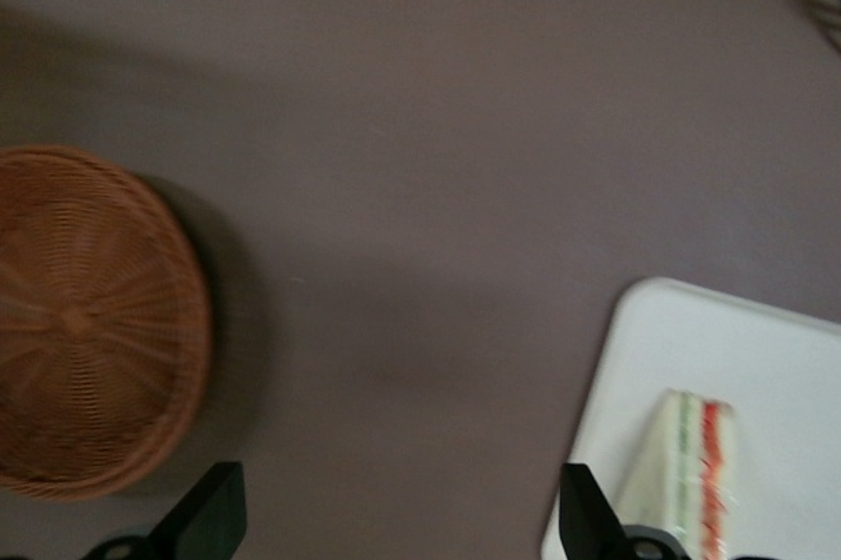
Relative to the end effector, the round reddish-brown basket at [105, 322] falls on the left.
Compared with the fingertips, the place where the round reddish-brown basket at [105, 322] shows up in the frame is higher.
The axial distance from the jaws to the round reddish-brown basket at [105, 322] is 31cm.
